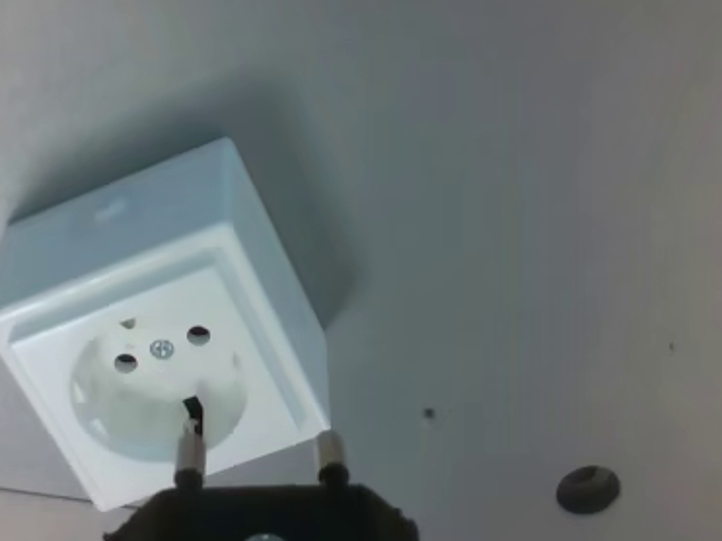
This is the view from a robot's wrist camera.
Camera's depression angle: 60 deg
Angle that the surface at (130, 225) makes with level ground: 88 deg
